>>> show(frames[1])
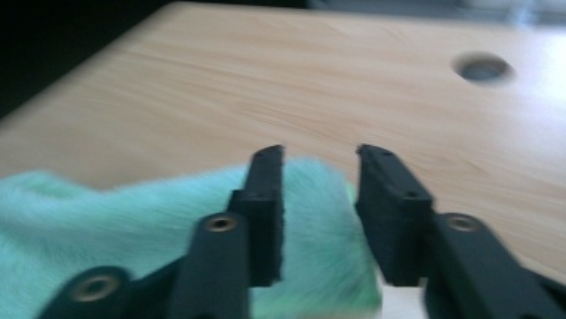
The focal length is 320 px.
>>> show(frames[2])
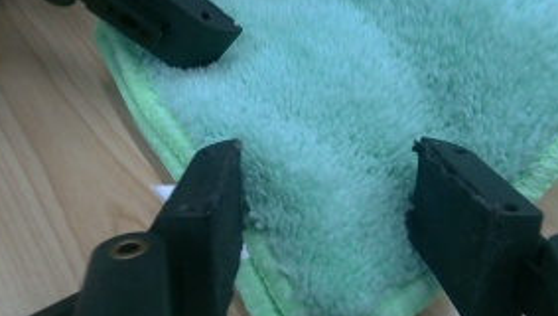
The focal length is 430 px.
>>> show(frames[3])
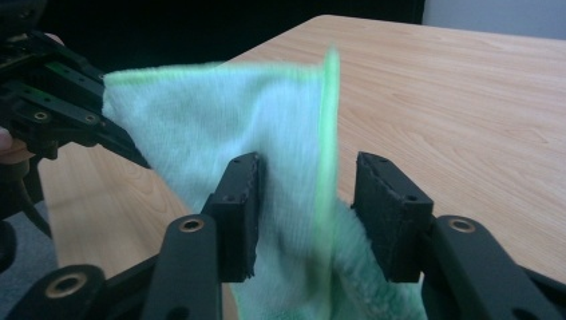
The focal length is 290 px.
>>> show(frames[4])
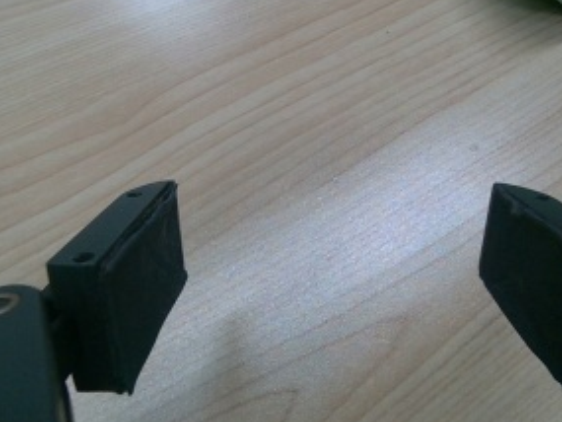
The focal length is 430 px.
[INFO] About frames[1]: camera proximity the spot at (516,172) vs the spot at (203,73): the spot at (516,172)
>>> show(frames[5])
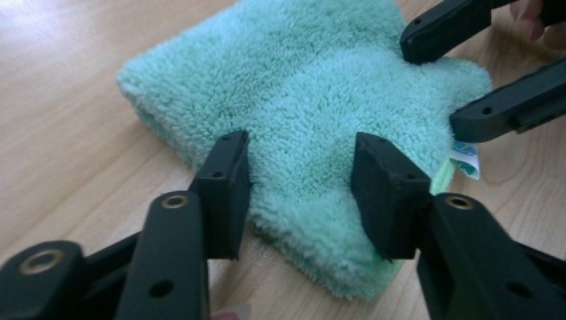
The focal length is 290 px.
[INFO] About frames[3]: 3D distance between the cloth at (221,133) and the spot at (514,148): 26.7cm
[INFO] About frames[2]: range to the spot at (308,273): 8.4cm
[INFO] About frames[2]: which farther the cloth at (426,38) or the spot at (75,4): the spot at (75,4)
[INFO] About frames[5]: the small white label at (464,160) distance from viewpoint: 11.8cm
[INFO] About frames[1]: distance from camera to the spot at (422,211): 7.2cm
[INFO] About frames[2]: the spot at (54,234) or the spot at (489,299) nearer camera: the spot at (489,299)
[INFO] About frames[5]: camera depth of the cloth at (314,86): 11.1cm
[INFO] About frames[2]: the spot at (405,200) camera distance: 9.2cm
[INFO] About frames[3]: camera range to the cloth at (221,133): 13.2cm
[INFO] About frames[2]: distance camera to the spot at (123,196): 13.0cm
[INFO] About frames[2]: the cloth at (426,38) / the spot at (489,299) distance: 6.8cm
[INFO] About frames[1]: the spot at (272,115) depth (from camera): 36.3cm
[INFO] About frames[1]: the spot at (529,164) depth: 24.5cm
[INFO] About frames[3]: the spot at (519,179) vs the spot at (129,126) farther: the spot at (519,179)
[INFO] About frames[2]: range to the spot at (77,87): 15.6cm
